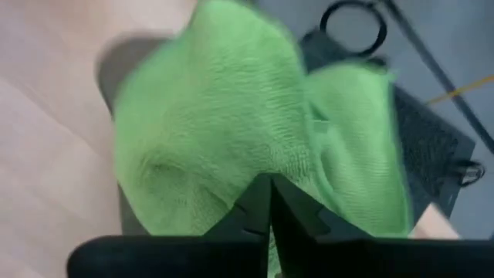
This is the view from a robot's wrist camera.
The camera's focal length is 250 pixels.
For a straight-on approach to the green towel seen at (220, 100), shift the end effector 2 centimeters left and 3 centimeters up.
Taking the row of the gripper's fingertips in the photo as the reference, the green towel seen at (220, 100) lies above it.
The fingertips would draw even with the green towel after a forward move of 1 centimeter.
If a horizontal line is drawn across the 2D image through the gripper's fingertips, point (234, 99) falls above it.
